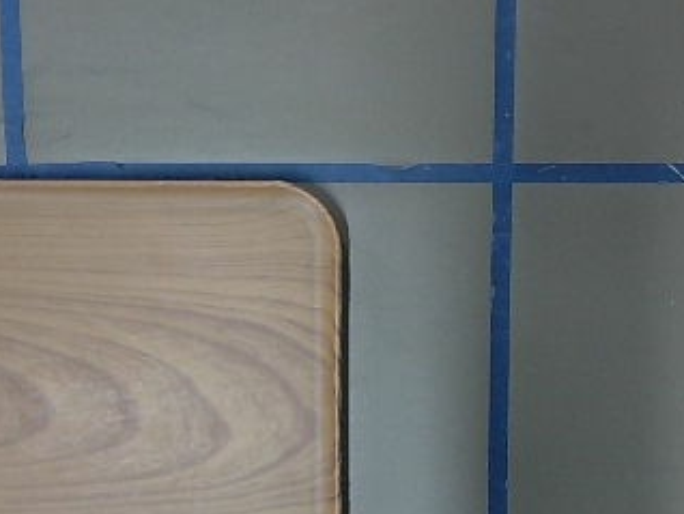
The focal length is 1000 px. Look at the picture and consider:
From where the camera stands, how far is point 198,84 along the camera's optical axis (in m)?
0.50

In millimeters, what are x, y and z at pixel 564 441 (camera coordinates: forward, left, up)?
(511, -115, -96)

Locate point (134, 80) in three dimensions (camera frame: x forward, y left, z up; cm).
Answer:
(50.3, 10.3, 8.8)

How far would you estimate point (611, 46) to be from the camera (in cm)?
48.9

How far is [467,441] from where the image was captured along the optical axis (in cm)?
51.4

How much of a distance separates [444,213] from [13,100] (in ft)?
0.73

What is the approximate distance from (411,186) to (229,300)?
109 mm

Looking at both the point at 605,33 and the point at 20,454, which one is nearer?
the point at 605,33

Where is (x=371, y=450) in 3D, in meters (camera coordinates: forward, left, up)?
(0.517, -0.015, -0.100)

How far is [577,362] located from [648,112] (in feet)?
0.43

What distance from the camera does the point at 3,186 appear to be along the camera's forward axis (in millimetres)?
509

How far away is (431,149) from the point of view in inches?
19.65

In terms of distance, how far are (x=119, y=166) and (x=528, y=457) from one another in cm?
25.6

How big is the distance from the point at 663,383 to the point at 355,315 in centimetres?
16.3

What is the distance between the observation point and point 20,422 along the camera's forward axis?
0.52 m

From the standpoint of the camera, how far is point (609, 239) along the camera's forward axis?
0.50 meters

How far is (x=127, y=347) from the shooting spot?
0.52 meters

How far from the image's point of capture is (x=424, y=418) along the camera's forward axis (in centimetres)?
51.3

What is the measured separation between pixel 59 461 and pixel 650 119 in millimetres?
348
